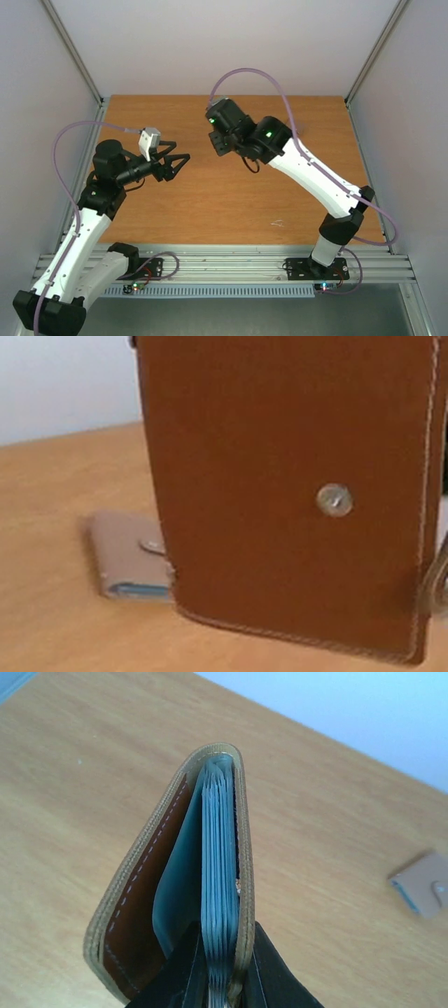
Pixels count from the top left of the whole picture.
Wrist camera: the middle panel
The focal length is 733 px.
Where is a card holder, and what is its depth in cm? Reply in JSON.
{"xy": [299, 456], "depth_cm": 17.2}
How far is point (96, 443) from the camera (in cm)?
84.7
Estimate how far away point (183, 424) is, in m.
0.176
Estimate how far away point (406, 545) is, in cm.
17.7
